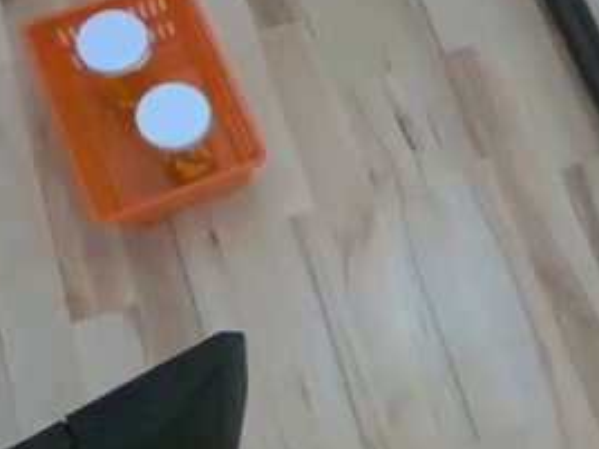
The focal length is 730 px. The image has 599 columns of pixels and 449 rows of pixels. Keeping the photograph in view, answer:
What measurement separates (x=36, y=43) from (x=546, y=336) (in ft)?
1.275

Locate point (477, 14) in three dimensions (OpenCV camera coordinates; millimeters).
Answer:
(139, -164, 557)

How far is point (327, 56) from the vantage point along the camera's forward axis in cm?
54.7

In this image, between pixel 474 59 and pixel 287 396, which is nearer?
pixel 287 396

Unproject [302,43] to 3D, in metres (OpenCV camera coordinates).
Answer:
(0.004, -0.136, 0.551)

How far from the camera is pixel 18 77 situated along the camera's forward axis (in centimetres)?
54.4

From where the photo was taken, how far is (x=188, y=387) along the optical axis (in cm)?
8.5

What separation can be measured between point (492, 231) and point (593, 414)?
5.50 inches

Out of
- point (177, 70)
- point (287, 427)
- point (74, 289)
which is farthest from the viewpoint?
point (177, 70)

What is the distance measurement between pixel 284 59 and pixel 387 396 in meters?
0.257

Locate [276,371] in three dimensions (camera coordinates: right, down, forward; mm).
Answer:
(-14, 95, 473)

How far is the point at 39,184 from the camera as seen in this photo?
517 mm

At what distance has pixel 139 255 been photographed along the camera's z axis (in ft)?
1.640

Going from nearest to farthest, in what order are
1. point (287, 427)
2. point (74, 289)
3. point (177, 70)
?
point (287, 427)
point (74, 289)
point (177, 70)

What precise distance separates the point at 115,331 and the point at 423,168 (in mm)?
237

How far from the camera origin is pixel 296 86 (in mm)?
539

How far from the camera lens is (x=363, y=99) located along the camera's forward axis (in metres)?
0.535

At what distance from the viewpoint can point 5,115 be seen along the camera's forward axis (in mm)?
534

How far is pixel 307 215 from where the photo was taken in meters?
0.507

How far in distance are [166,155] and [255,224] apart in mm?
75

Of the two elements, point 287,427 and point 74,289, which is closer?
point 287,427

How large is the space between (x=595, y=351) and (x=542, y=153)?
14.8 cm

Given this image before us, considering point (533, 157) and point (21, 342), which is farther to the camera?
point (533, 157)
